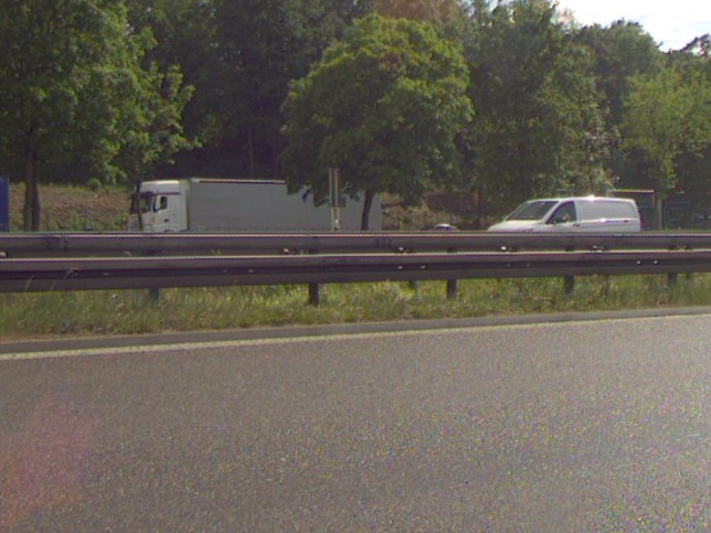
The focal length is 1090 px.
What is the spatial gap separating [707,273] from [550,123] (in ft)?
123

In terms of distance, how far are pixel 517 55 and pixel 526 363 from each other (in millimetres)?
48535

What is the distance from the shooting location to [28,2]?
35.3 m

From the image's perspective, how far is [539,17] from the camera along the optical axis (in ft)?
178

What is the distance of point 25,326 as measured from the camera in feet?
32.9

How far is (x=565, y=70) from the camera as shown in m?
55.7

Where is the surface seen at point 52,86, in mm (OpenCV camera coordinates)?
(-10993, -6255, 38398)

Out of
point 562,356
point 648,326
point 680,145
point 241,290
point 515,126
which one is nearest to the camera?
point 562,356

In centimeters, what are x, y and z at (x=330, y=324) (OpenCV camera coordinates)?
(-28, 60, 1178)

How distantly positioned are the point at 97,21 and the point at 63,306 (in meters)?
28.6

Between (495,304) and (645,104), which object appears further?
(645,104)

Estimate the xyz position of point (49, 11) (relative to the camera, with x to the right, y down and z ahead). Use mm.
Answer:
(-10731, -8558, 36927)

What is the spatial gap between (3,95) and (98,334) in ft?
99.3

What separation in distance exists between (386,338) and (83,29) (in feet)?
110

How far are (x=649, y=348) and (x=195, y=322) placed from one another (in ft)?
14.3

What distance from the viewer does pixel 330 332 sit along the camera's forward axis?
10.3 m

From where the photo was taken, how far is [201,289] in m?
11.8

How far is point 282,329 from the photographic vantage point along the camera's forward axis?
37.5ft

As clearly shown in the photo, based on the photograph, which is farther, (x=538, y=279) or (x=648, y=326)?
(x=538, y=279)

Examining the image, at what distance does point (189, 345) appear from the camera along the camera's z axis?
9186mm

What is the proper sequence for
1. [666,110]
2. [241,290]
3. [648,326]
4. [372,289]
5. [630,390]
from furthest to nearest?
[666,110] → [241,290] → [372,289] → [648,326] → [630,390]

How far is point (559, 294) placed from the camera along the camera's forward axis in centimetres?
1393

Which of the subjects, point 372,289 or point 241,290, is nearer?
point 372,289
